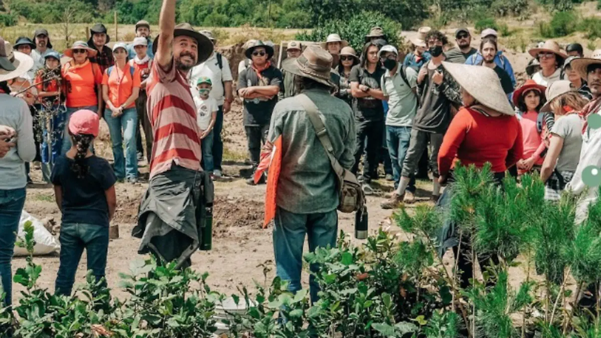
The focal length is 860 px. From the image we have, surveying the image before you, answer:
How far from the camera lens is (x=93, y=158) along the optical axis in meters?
5.41

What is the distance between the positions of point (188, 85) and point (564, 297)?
2.61 metres

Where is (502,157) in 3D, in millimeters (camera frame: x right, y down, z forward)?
(1409, -79, 5984)

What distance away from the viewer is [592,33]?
28.8 meters

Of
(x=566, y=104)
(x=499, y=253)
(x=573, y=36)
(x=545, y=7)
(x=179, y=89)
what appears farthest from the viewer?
(x=545, y=7)

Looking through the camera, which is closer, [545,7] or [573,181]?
[573,181]

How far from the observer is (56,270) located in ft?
24.4

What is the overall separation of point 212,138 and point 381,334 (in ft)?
23.7

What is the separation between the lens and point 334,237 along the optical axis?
5.59m

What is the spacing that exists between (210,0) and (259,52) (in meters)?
34.8

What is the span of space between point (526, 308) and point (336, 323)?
56.0 inches

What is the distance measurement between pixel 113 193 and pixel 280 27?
97.5ft

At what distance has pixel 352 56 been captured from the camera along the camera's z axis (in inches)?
443

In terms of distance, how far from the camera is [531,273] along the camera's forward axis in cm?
711

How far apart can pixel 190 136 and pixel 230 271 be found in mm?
2587

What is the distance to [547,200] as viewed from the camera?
4.07 meters

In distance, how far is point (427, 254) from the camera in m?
4.73

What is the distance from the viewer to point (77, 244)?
554cm

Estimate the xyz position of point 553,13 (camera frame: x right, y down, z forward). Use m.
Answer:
(11.67, -7.14, 39.44)

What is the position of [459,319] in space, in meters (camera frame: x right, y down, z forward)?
(0.80, 0.76, 4.31)

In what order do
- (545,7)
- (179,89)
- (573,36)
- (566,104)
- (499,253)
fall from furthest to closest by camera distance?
(545,7) > (573,36) > (566,104) > (179,89) > (499,253)

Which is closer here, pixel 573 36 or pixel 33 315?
pixel 33 315

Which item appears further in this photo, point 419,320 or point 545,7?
point 545,7
